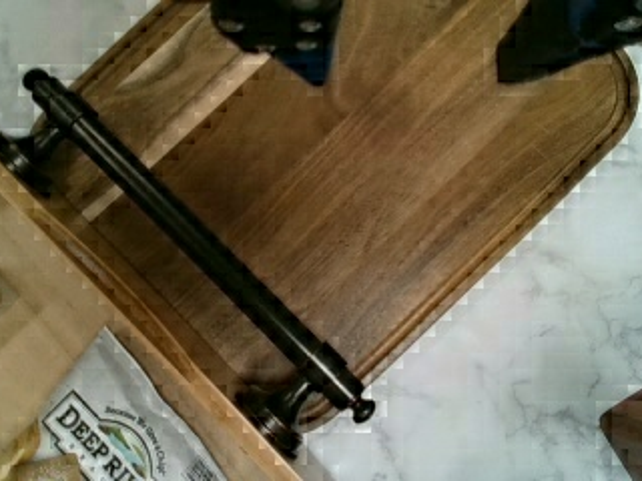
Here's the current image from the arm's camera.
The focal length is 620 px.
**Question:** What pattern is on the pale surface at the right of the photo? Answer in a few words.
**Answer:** Grey marble-like veins

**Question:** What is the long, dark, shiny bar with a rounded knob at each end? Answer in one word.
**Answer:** Handle

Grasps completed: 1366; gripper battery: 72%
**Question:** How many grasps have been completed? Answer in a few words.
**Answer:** 1366 grasps

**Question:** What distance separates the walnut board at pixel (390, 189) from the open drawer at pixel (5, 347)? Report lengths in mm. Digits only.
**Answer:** 293

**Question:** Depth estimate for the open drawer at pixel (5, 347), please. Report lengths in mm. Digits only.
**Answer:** 421

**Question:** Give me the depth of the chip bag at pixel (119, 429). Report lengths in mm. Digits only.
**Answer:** 391

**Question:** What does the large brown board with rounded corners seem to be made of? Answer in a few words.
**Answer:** Wood

